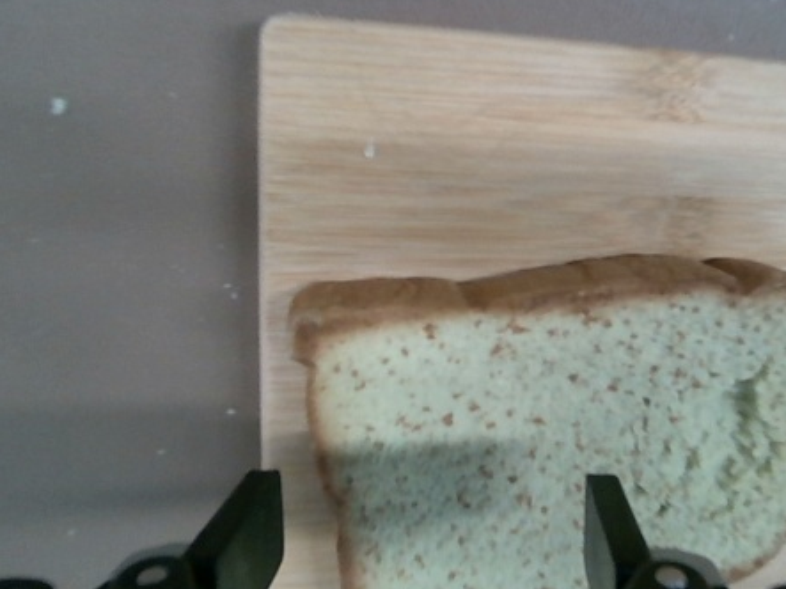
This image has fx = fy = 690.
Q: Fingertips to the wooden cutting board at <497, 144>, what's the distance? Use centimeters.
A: 8.7cm
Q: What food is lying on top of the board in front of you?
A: A slice of bread
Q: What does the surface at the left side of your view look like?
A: Plain grey with small crumbs
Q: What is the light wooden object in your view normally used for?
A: Cutting food on
